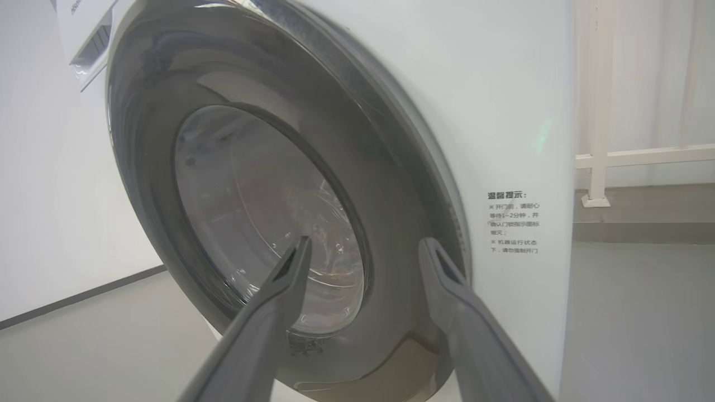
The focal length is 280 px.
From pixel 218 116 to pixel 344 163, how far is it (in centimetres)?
18.2

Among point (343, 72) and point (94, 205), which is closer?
point (343, 72)

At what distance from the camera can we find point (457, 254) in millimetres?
188

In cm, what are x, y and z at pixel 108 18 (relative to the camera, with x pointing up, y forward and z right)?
(25.6, 31.9, -30.9)

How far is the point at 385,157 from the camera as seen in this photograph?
0.593 ft

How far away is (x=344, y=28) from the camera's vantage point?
0.184 m

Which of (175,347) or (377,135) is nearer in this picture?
(377,135)

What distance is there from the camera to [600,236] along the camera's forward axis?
0.866 metres

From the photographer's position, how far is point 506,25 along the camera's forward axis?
14.1 cm

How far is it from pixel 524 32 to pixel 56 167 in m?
2.105

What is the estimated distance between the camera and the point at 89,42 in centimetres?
35.2

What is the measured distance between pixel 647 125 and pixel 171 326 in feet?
6.166

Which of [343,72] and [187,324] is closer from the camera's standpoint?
[343,72]

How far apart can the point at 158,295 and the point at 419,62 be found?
5.776 feet

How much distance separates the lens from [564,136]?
151 mm

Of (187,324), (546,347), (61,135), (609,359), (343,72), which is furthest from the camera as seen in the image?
(61,135)

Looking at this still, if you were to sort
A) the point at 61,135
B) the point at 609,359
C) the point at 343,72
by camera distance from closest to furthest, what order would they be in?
the point at 343,72 < the point at 609,359 < the point at 61,135

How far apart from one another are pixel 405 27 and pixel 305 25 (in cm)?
6.1

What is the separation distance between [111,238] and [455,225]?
2121mm

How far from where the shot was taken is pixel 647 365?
51.1 cm

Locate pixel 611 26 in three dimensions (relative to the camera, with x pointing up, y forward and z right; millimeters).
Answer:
(581, 752, 750)

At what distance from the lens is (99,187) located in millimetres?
1533

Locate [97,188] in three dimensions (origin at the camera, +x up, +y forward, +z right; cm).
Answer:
(20.5, 153.5, -150.8)
